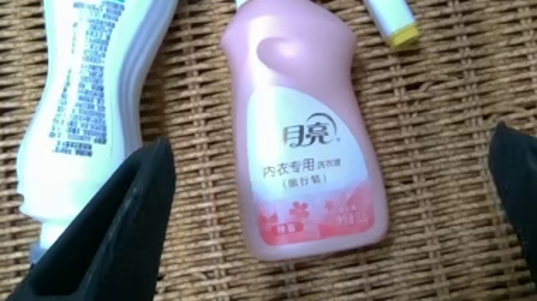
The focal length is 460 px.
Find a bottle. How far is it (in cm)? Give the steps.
Pixel: (311, 191)
Edges: (234, 109), (353, 93)
Apparent span = sqrt((353 - 234)^2 + (109 - 93)^2) = 120 px
Actual span: about 4.6 cm
Distance from the camera = focal length * actual span / apparent span = 460 * 4.6 / 120 = 17.6 cm
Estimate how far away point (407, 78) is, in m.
0.197
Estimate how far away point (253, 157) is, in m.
0.168
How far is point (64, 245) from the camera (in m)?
0.086
